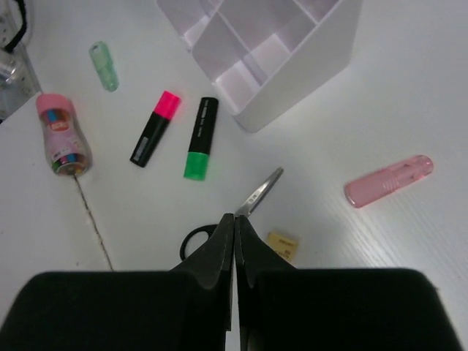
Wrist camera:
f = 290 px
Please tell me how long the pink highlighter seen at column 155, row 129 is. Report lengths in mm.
104 millimeters
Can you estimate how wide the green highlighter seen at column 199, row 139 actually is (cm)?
2.4 centimeters
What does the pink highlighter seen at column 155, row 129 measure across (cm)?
2.5 centimeters
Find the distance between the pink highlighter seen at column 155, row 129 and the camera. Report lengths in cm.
37.1 centimeters
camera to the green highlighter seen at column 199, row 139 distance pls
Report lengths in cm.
34.8 centimeters
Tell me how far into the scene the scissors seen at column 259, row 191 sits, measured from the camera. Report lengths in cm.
32.9 centimeters
